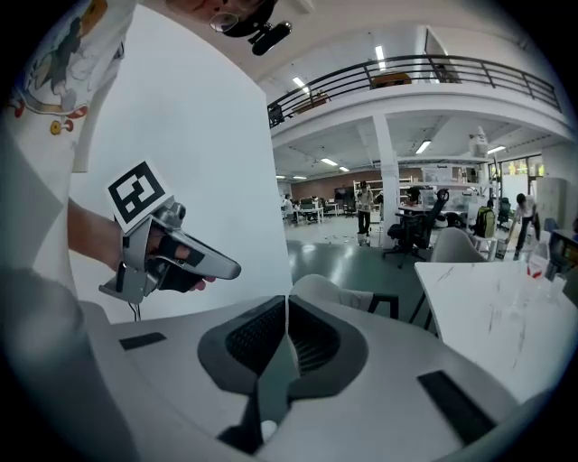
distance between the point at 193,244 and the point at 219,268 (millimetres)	43
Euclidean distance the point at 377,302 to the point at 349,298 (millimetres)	130
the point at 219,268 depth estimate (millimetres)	159
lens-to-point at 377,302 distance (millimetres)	502
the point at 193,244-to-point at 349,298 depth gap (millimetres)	386
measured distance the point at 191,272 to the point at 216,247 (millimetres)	577
